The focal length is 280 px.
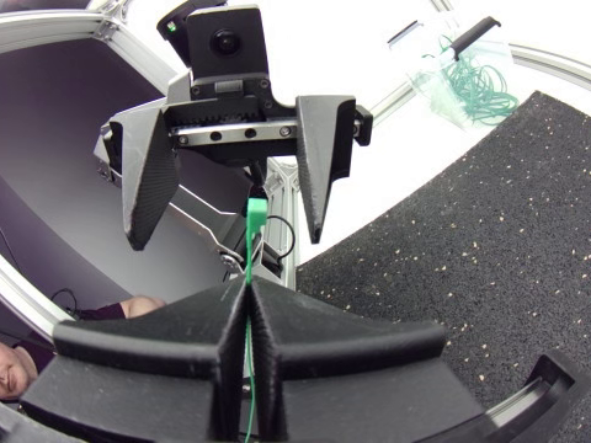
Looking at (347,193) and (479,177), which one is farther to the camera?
(347,193)

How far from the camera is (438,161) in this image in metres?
0.454

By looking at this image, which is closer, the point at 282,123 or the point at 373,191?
the point at 282,123

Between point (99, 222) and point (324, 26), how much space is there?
4.537 ft

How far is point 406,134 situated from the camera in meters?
0.585

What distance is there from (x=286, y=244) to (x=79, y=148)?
1519 millimetres

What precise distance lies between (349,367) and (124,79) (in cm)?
271.8

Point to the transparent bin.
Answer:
[447, 55]

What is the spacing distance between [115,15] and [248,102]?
29.50 inches

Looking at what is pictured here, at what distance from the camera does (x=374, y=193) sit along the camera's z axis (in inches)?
21.14

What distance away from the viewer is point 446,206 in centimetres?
37.1

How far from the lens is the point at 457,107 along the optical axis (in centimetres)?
38.1

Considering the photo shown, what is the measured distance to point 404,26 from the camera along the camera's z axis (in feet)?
1.933

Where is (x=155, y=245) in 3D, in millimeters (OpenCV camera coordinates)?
(-800, 147, 1470)

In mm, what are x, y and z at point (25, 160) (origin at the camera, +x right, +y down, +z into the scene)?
(-1381, -305, 914)

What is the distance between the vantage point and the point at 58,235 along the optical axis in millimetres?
981

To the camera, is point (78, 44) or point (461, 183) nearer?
point (461, 183)

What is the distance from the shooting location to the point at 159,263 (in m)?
1.433
